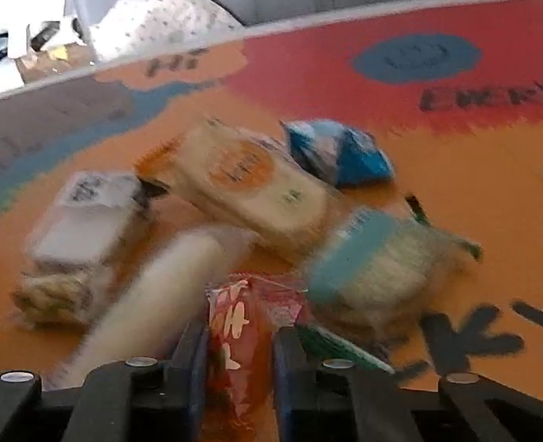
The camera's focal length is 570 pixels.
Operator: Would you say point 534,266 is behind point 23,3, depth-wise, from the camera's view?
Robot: No
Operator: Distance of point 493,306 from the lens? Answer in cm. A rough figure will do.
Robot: 22
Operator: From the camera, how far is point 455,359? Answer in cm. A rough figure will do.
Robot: 20
